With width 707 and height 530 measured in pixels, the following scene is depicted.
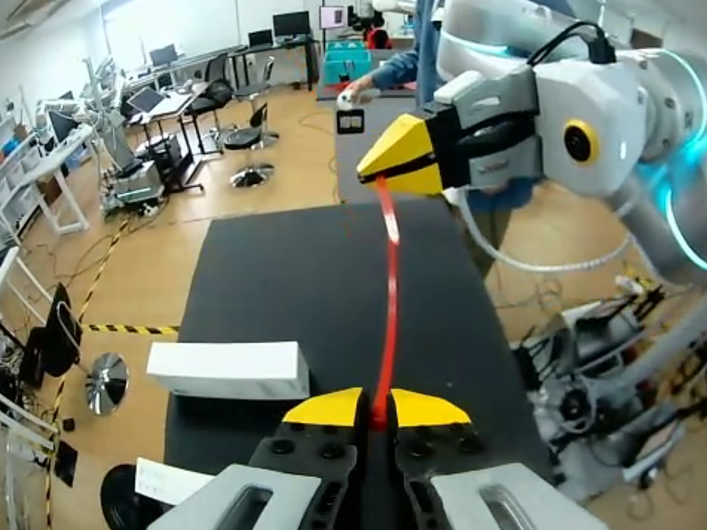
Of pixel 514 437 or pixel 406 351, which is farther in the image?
pixel 406 351

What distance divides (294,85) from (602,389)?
5097 mm

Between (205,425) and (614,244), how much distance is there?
8.741 ft

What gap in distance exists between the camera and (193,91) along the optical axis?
2.094 metres

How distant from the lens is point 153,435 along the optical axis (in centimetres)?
112.0

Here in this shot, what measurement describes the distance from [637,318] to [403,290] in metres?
1.340

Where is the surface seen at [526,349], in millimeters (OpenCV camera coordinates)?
(746, 378, 1190)

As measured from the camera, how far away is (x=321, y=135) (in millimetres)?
2963

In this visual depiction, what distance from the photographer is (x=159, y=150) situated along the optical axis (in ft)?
6.978

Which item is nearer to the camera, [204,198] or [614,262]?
[614,262]

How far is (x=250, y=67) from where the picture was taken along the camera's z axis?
408.1 cm

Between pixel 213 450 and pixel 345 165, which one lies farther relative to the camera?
pixel 345 165

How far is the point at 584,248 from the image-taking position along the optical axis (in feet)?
5.880

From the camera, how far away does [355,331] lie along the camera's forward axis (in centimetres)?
61.5

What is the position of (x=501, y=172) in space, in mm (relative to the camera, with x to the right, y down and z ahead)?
(100, -63, 191)

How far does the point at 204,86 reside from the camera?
7.135ft

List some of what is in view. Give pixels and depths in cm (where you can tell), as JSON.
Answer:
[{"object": "red tape", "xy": [391, 296]}, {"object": "black table", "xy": [271, 273], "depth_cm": 72.1}]

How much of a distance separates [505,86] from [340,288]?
570 mm
